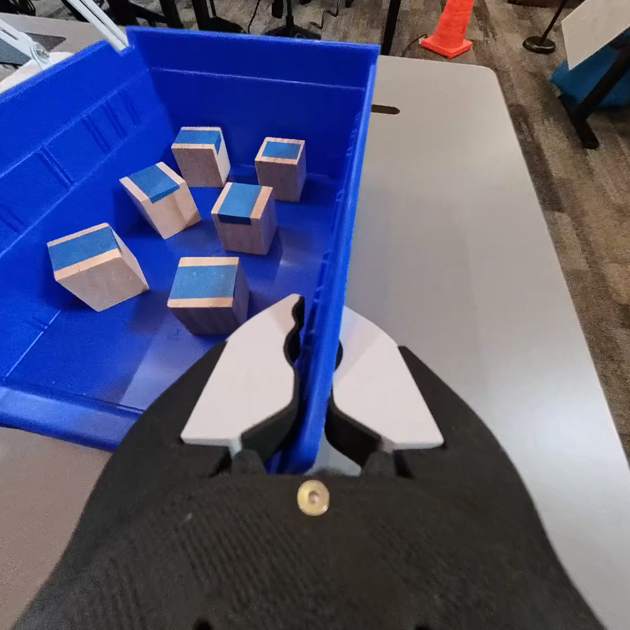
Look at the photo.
camera-nearest of the orange cone at [448, 31] and the spot at pixel [585, 313]: spot at pixel [585, 313]
depth to the blue bin at [245, 61] (cm): 21.9
nearer item, the spot at pixel [206, 191] vs the spot at pixel [618, 349]: spot at pixel [206, 191]
distance from camera to the spot at pixel [159, 380] (cm): 17.8
